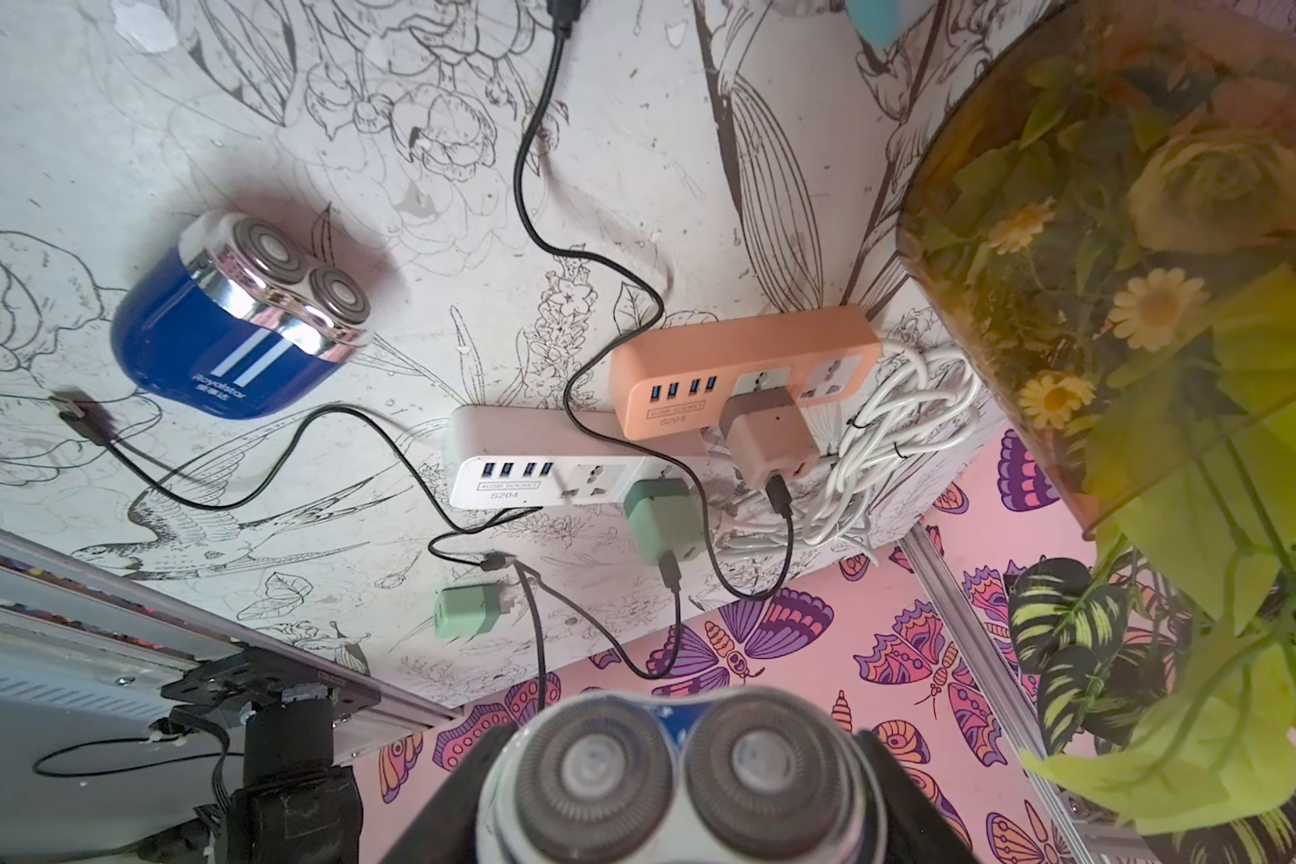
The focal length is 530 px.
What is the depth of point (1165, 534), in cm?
18.9
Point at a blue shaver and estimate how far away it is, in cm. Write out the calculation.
Location: (232, 326)
Endpoints: (174, 401), (305, 253)
Apparent size = sqrt((305 - 174)**2 + (401 - 253)**2) = 198 px
Actual size ~ 6.9 cm
Distance = focal length * actual size / apparent size = 530 * 6.9 / 198 = 18.5 cm
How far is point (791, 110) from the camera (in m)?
0.212
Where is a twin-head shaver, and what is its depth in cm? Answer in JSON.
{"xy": [676, 782], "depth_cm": 6.7}
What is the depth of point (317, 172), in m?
0.172
